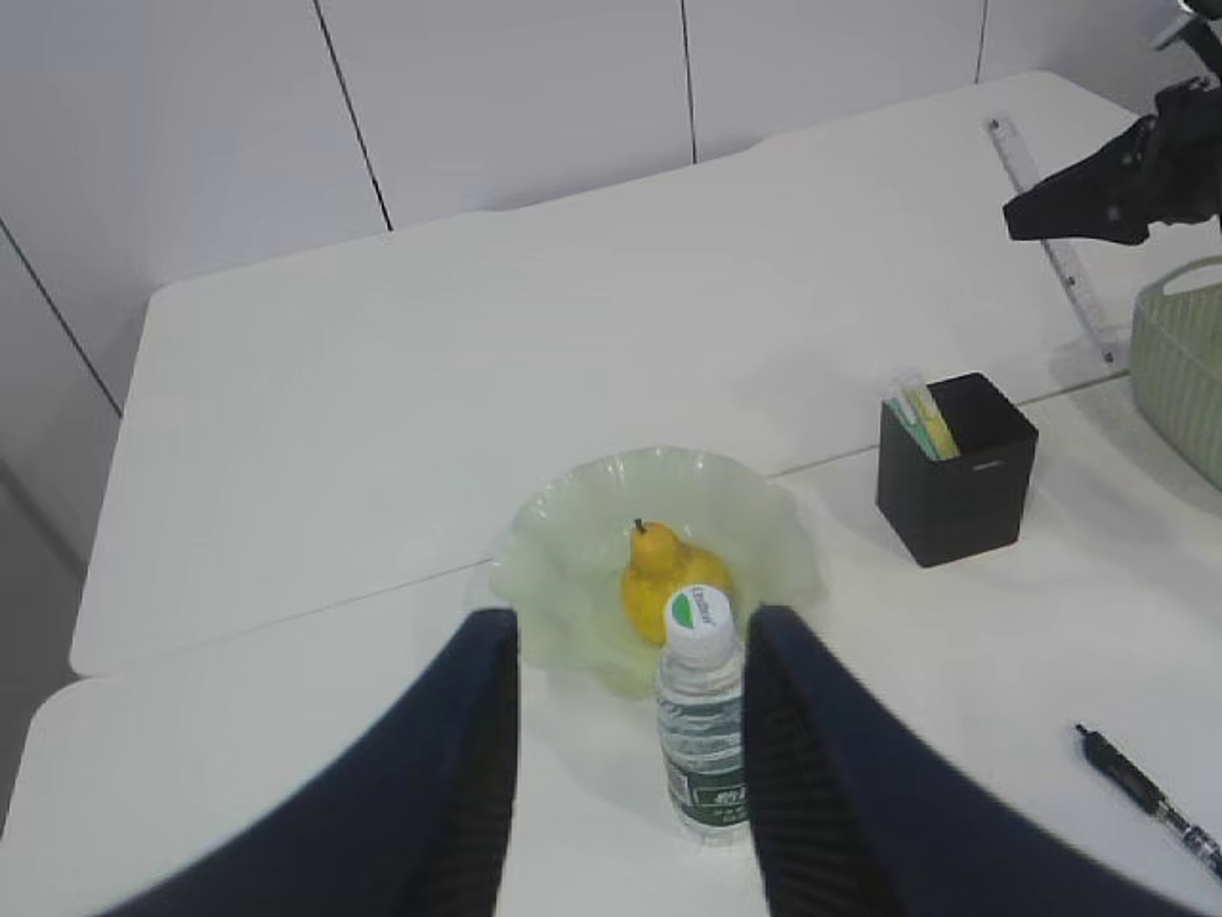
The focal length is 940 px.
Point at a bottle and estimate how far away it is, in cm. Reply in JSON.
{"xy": [701, 658], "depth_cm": 43.4}
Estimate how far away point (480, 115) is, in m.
1.122
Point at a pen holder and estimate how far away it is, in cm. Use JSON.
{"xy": [951, 507], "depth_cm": 62.2}
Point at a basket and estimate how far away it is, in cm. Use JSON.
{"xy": [1177, 325], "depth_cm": 73.8}
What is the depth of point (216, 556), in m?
0.774
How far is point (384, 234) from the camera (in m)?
1.175
